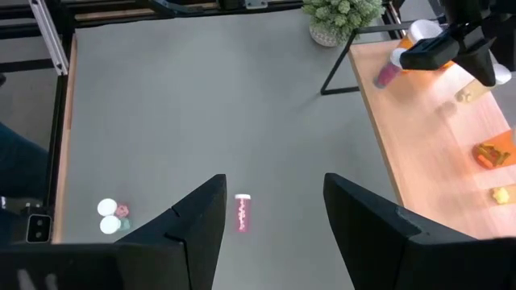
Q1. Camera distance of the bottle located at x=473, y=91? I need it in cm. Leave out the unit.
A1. 36.6

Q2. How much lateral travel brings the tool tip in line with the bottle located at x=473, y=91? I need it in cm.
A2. right: 29.6

